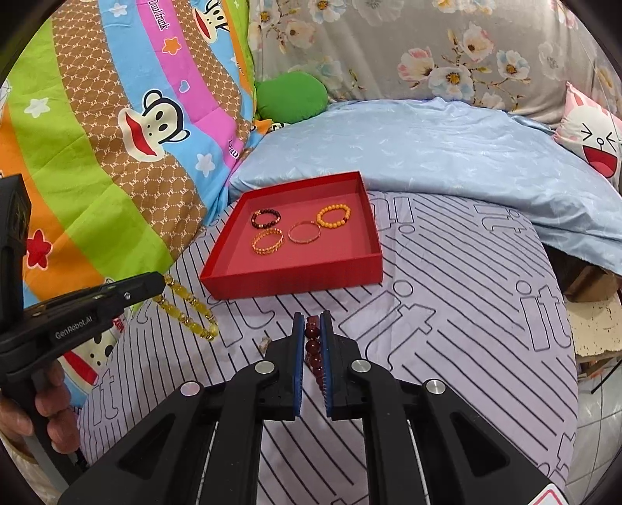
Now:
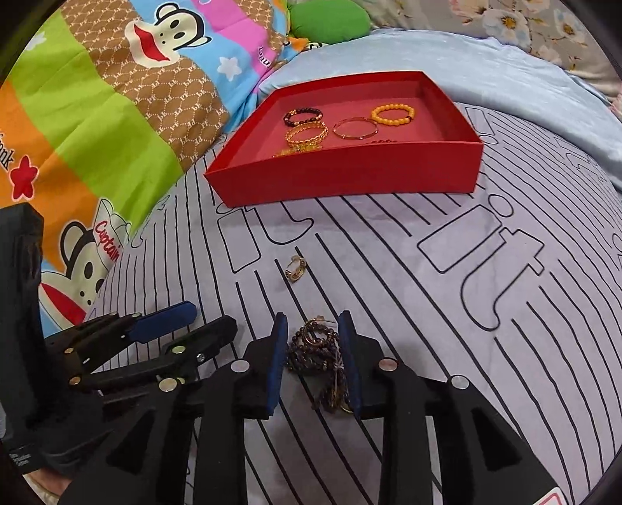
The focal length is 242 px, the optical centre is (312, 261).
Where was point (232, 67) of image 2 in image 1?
[207, 164]
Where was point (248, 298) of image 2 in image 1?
[237, 363]
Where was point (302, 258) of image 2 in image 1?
[268, 338]
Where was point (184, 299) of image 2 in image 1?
[191, 364]
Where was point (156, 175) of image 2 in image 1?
[152, 263]
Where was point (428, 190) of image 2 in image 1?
[349, 285]
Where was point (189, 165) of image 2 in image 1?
[177, 255]
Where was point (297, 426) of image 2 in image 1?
[273, 434]
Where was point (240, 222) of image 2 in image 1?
[226, 312]
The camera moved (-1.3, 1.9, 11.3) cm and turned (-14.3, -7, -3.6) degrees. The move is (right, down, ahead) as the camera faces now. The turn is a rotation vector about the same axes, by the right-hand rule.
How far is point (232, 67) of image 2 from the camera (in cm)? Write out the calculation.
Same point in image 1: (207, 164)
Lens distortion: too large to triangulate
Estimated depth ≈ 35.4 cm
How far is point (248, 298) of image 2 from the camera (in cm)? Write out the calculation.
Same point in image 1: (237, 363)
Lens distortion: too large to triangulate
Estimated depth ≈ 17.4 cm
